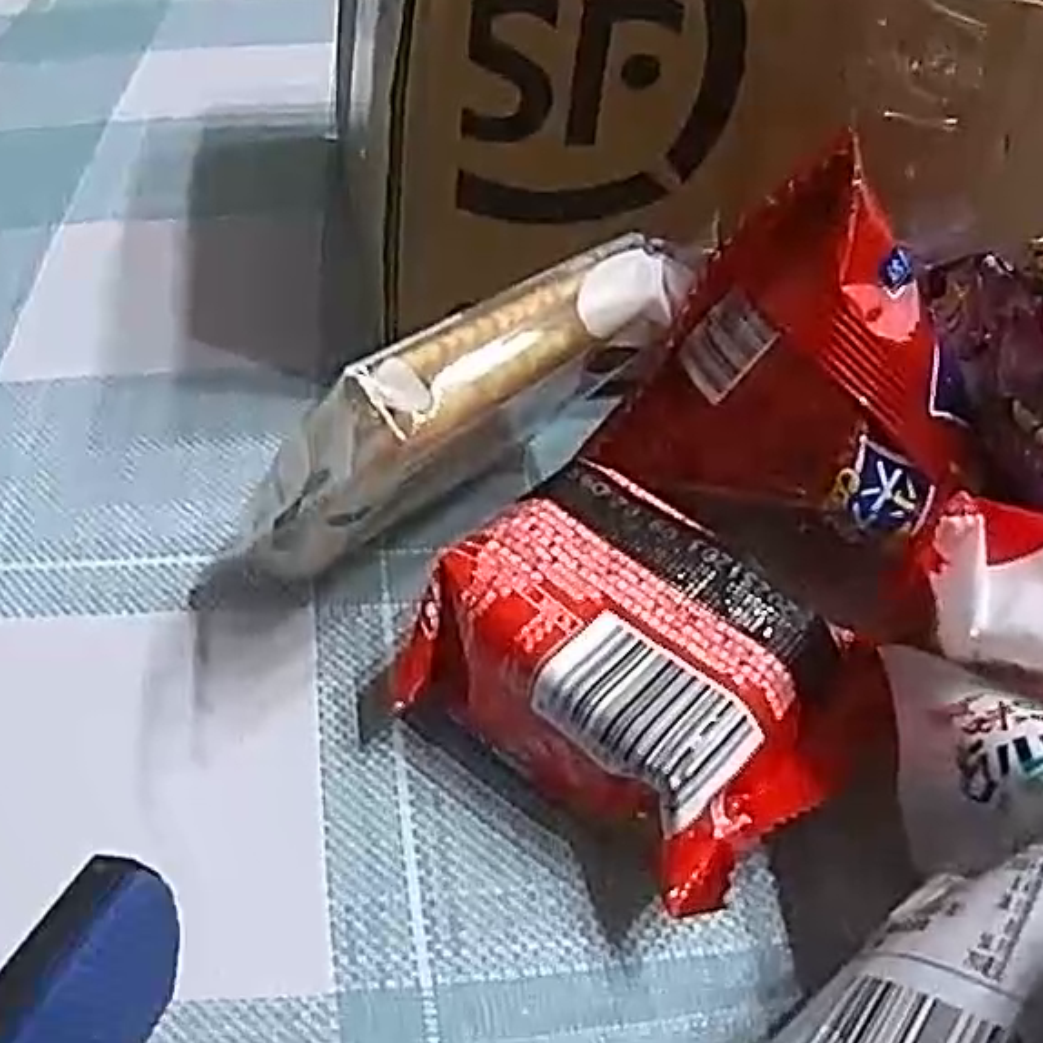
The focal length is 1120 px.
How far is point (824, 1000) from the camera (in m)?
0.121
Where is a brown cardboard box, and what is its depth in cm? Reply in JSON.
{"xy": [598, 35], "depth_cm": 18.2}
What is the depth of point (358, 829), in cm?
15.9
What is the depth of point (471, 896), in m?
0.154
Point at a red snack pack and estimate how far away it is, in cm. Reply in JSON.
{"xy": [587, 633], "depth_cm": 15.8}
